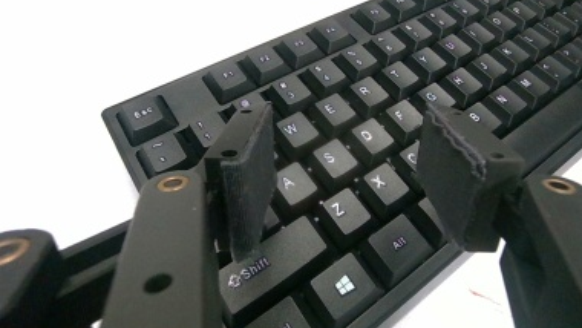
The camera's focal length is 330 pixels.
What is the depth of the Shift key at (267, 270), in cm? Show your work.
Physical size ≈ 1.5 cm
Edges: (258, 256), (284, 295)
Apparent size = √((284 − 258)² + (295 − 256)²) = 47 px
Depth = focal length × physical size ÷ apparent size = 330 × 1.5 ÷ 47 = 10.5 cm
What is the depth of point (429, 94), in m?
0.148
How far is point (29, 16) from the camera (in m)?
0.187
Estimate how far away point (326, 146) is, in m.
0.130
